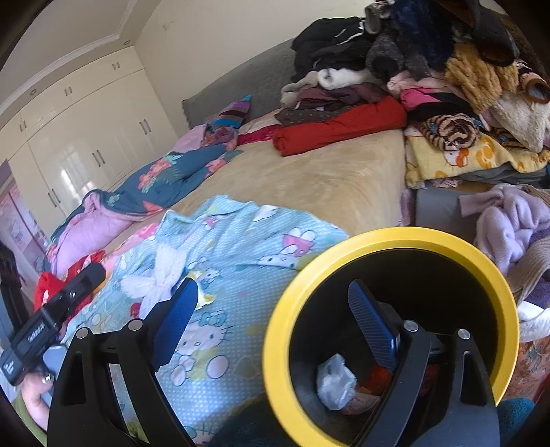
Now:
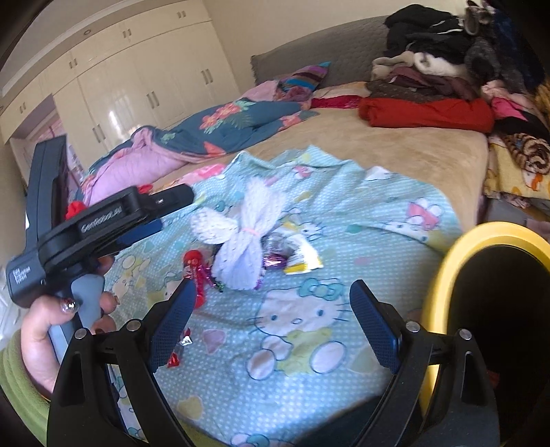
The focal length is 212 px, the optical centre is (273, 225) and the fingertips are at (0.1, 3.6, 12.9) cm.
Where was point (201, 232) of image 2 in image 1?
[128, 292]
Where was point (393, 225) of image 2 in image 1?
[265, 260]
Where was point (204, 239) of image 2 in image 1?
[130, 295]
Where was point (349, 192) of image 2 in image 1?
[241, 235]
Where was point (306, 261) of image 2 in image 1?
[199, 300]
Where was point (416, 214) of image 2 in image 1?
[290, 244]
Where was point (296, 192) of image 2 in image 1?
[204, 243]
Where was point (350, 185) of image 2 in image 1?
[242, 229]
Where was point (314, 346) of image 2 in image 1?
[208, 359]
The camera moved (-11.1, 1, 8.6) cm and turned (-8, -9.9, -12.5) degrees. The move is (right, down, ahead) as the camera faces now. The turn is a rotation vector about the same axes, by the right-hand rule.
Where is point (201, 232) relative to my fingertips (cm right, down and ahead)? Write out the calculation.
Match in image 1: (128, 292)
Lens distortion: too large to triangulate
Depth ≈ 20.7 cm
Right of the camera ≈ -7.3 cm
Down from the camera ≈ 0.7 cm
Offset = (right, down, depth) − fingertips = (-7.3, 0.7, 20.7) − (0.1, 3.6, 12.9) = (-7.4, -2.9, 7.8) cm
Is that point where the fingertips would close? no
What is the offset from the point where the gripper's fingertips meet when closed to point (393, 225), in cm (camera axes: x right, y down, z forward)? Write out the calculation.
Match in image 1: (265, 260)
Lens distortion: too large to triangulate
Depth ≈ 23.0 cm
Right of the camera ≈ 14.8 cm
Down from the camera ≈ 0.0 cm
Offset = (right, down, depth) − fingertips = (14.8, 0.0, 23.0) − (0.1, 3.6, 12.9) = (14.7, -3.6, 10.1) cm
Is that point where the fingertips would close? no
